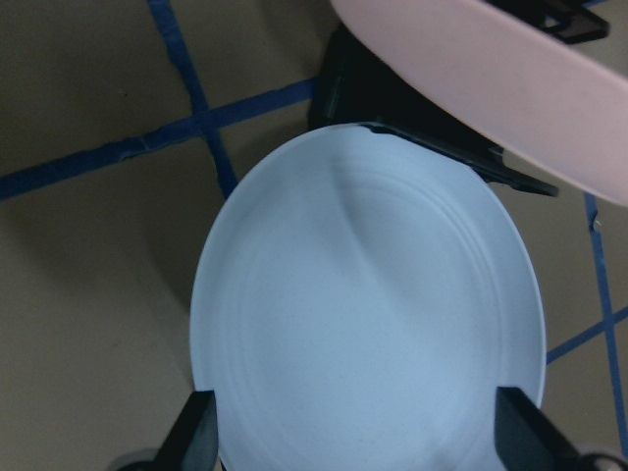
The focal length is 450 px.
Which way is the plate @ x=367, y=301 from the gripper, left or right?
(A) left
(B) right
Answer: (B) right
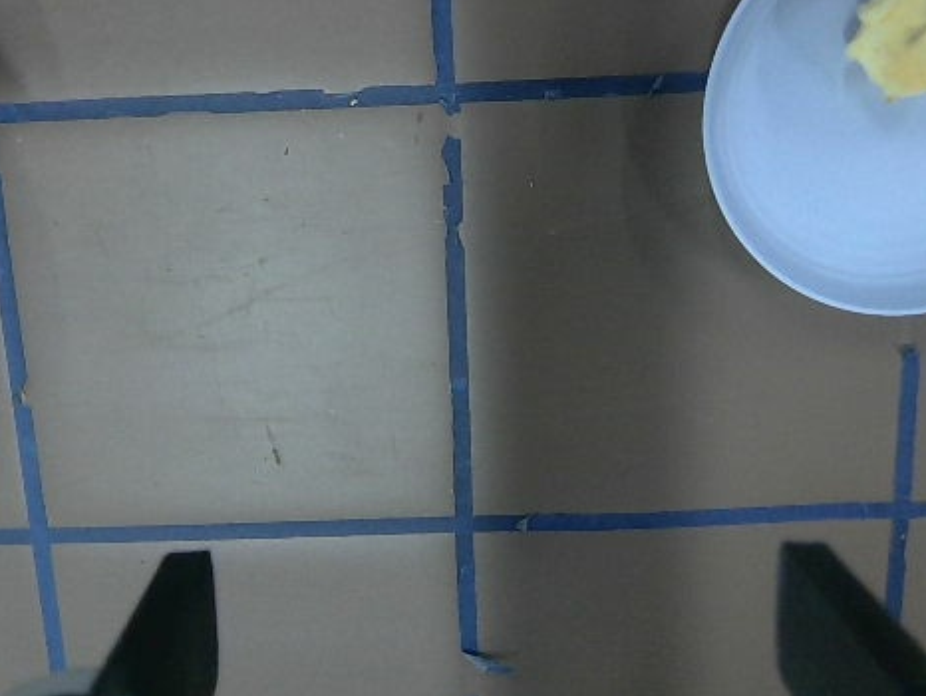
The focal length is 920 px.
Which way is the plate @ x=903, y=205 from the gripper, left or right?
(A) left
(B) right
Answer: (B) right
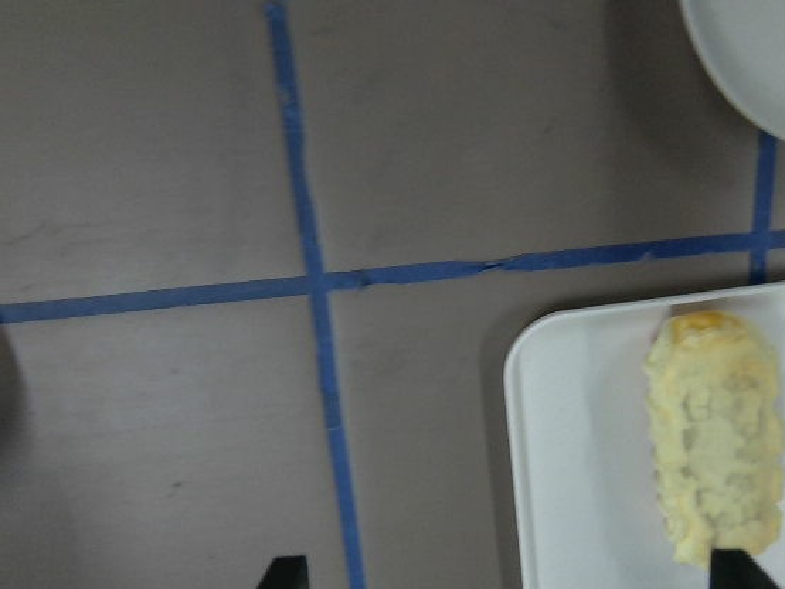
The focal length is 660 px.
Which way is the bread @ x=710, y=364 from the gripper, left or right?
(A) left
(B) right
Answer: (B) right
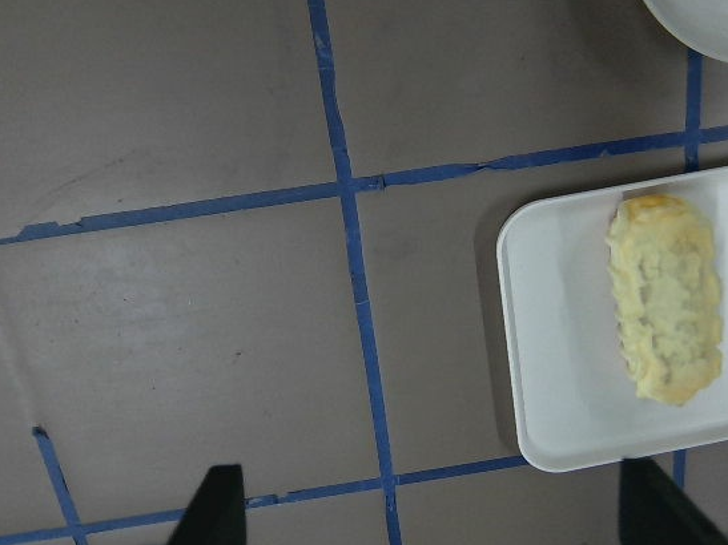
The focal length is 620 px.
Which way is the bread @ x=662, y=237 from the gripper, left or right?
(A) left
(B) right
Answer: (B) right
